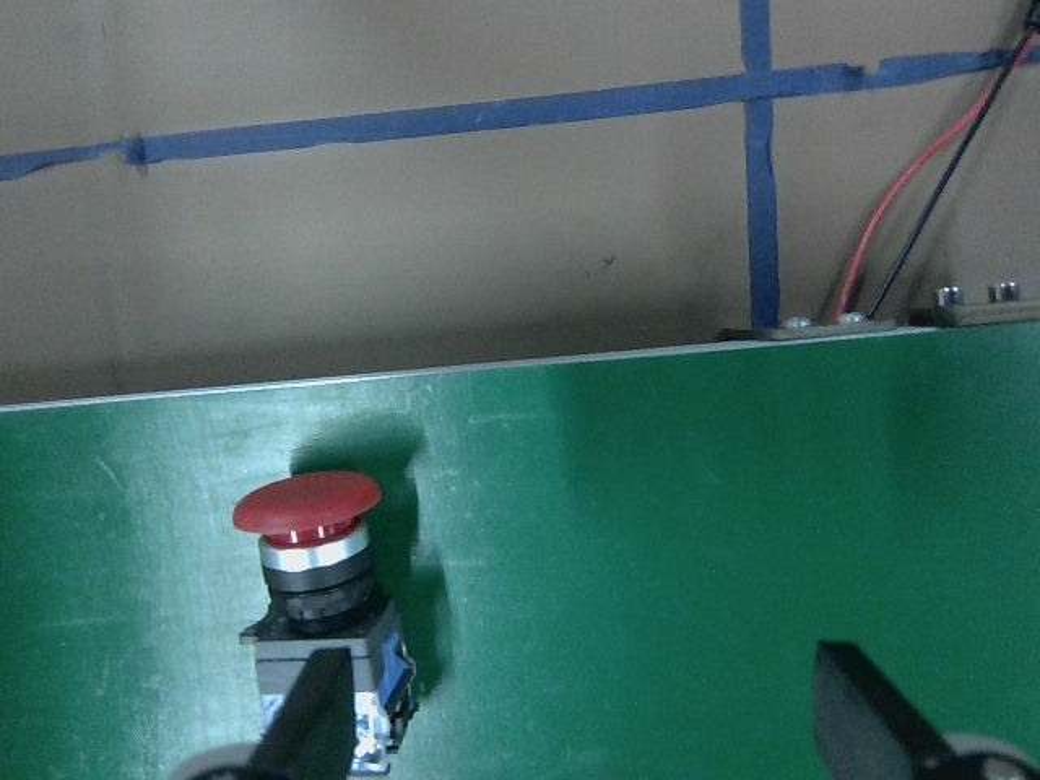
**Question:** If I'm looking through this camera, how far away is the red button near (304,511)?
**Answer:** 20.0 cm

